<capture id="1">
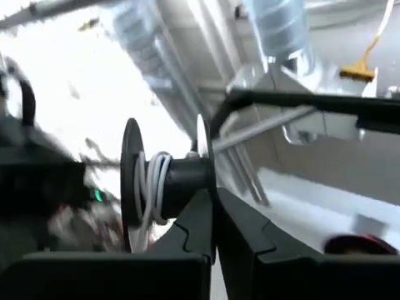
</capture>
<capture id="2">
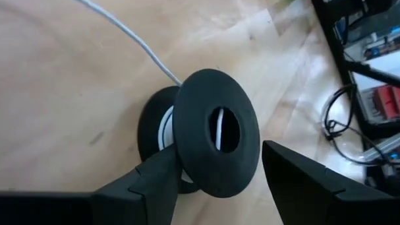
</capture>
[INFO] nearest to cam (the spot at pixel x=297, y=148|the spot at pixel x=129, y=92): the spot at pixel x=129, y=92
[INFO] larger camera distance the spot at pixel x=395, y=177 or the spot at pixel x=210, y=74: the spot at pixel x=395, y=177
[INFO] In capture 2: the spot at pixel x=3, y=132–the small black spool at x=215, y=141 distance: 0.08 m
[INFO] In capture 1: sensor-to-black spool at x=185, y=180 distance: 0.11 m
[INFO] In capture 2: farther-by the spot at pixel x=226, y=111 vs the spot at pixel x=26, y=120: 0.03 m
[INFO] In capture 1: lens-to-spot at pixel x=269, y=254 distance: 0.06 m
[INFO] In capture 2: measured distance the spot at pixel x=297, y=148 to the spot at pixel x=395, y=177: 0.67 m
